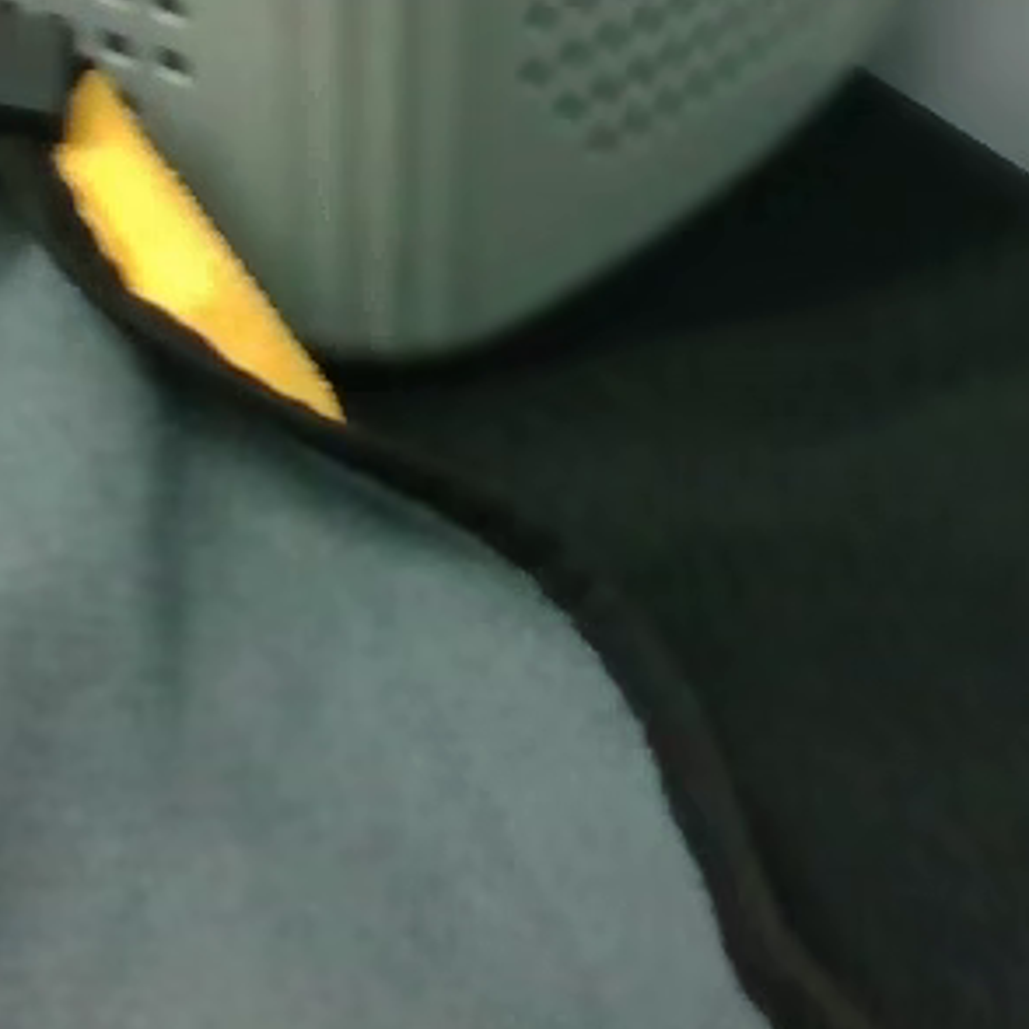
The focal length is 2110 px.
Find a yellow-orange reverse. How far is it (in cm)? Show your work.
Position in the image: (176, 260)
Opposite edges: (137, 300), (222, 238)
Span in the image = √((222 - 137)² + (300 - 238)²) = 105 px
Real span ≈ 1.7 cm
Depth = focal length · real span / span in the image = 2110 · 1.7 / 105 = 34.2 cm
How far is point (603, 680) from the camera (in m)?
0.308
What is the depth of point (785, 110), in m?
0.433
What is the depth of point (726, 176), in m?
0.420
